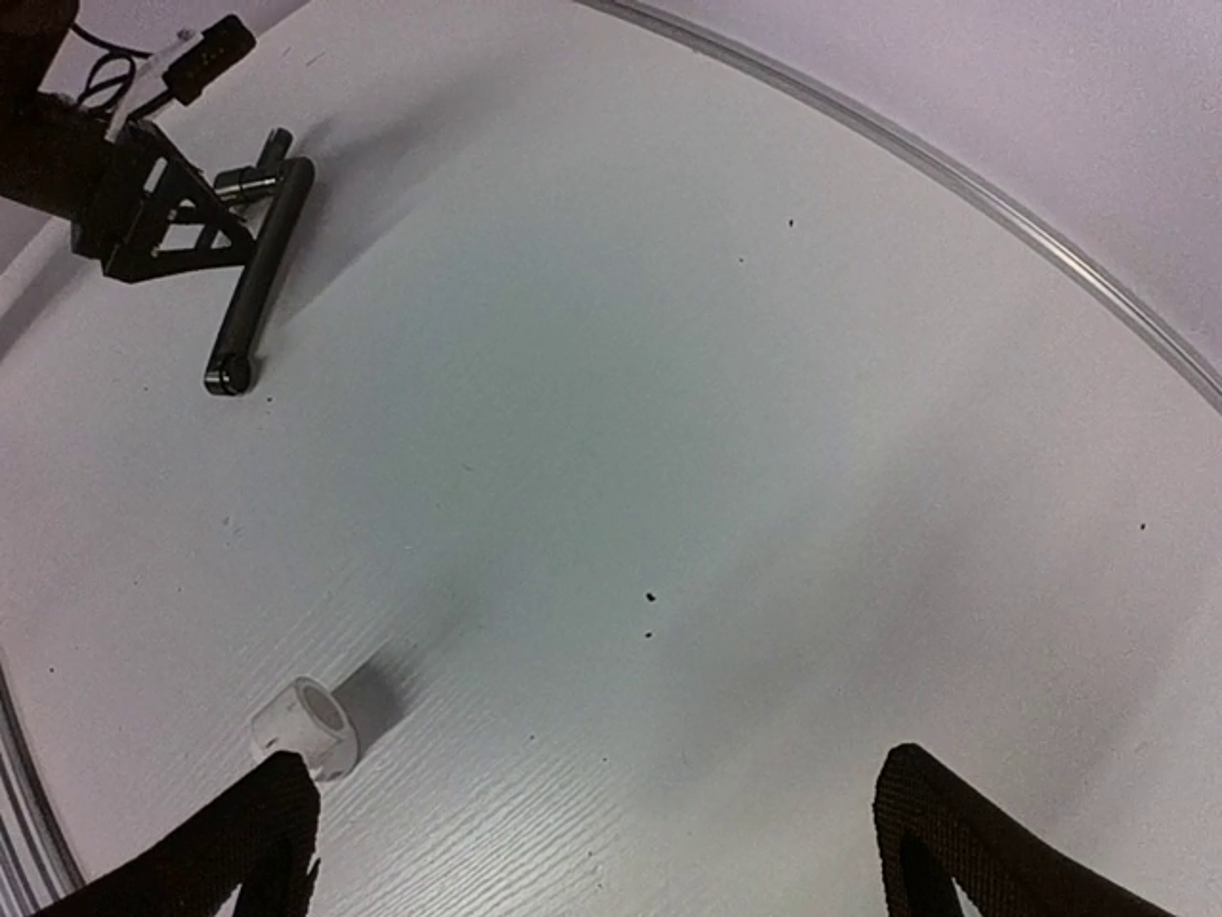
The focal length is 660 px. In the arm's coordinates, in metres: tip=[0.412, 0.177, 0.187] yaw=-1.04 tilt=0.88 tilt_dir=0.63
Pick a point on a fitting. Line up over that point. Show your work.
Fitting: at (306, 726)
Spot straight below the gripper: (654, 750)
Error right in the picture ≈ -0.139 m
Error up in the picture ≈ 0.005 m
Picture right, in the arm's axes = (cos(yaw), sin(yaw)) = (cos(-1.04), sin(-1.04)) = (0.506, -0.862)
Picture up, in the arm's axes = (-sin(yaw), cos(yaw)) = (0.862, 0.506)
Move = error right * picture right + error up * picture up = -0.139 * (0.506, -0.862) + 0.005 * (0.862, 0.506) = (-0.066, 0.122) m
New position = tip + move = (0.412, 0.177) + (-0.066, 0.122) = (0.346, 0.299) m
Length of the move = sqrt((-0.066)^2 + 0.122^2) = 0.139 m
Already lined up (within 0.02 m)? 0.139 >= 0.02, so no
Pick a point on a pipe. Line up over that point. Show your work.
Pipe: at (260, 277)
Spot straight below the gripper: (654, 750)
Error right in the picture ≈ -0.245 m
Error up in the picture ≈ 0.275 m
Picture right, in the arm's axes = (cos(yaw), sin(yaw)) = (cos(-1.04), sin(-1.04)) = (0.506, -0.862)
Picture up, in the arm's axes = (-sin(yaw), cos(yaw)) = (0.862, 0.506)
Move = error right * picture right + error up * picture up = -0.245 * (0.506, -0.862) + 0.275 * (0.862, 0.506) = (0.113, 0.350) m
New position = tip + move = (0.412, 0.177) + (0.113, 0.350) = (0.525, 0.527) m
Length of the move = sqrt(0.113^2 + 0.350^2) = 0.368 m
Already lined up (within 0.02 m)? 0.368 >= 0.02, so no
